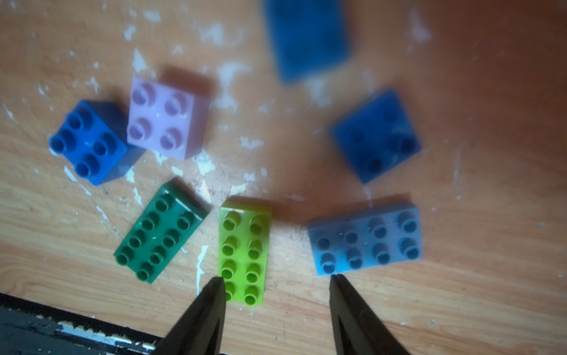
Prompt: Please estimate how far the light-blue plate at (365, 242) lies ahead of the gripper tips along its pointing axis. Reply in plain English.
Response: About 1.1 inches, forward only.

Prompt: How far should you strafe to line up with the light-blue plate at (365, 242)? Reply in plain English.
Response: Close to 2.1 inches to the right.

